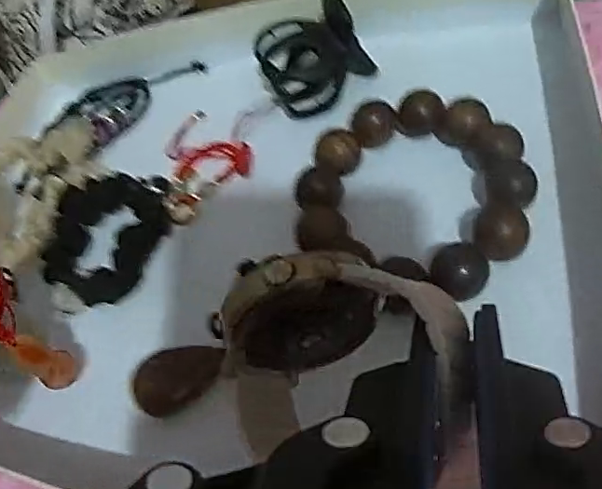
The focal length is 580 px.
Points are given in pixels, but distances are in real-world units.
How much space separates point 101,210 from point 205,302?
7.4cm

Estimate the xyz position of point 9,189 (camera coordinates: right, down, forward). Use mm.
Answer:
(-180, -27, 317)

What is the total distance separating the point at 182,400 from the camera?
0.194 meters

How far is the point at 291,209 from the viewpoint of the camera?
23.2 cm

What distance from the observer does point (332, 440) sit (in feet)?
0.264

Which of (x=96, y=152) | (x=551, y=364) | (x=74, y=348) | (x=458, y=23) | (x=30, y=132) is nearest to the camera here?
(x=551, y=364)

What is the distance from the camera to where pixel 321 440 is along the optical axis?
0.265ft

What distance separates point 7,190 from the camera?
0.316 metres

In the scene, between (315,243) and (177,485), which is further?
(315,243)

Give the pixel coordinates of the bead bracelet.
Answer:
(418, 181)

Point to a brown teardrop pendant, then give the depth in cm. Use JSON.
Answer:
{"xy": [181, 376], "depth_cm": 19.6}

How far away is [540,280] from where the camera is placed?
6.93 inches

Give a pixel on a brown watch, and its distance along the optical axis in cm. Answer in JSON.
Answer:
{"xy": [302, 316], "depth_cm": 16.3}

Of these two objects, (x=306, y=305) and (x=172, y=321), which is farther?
(x=172, y=321)

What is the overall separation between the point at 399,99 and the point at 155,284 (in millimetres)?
133

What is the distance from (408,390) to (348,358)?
0.088 meters

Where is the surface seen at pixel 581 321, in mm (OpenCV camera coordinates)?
(84, 26, 160)

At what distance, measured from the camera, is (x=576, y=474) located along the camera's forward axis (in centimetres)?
6.7

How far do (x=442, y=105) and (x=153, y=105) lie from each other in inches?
6.74

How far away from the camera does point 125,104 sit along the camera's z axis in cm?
31.2
